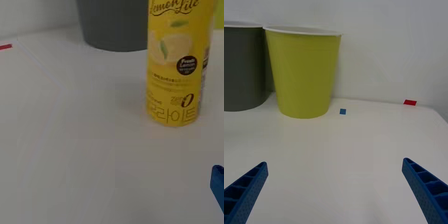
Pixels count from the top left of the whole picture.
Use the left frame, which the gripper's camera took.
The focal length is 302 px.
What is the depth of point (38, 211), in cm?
25.2
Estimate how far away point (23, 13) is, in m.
0.585
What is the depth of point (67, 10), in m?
0.612
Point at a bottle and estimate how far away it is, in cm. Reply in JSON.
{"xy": [179, 51], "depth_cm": 28.8}
